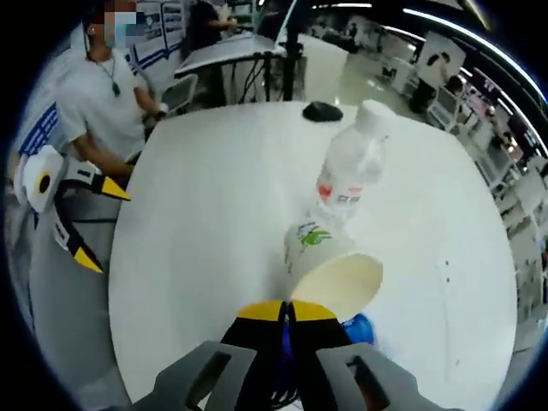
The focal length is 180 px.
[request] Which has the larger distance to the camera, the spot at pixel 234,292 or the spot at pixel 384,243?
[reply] The spot at pixel 384,243
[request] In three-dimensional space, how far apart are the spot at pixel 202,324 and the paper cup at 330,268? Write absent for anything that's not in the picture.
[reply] 186 mm
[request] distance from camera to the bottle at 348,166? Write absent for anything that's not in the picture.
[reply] 145 mm
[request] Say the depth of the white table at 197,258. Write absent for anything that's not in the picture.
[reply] 221 mm
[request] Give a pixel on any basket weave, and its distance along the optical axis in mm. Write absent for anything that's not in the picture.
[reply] absent
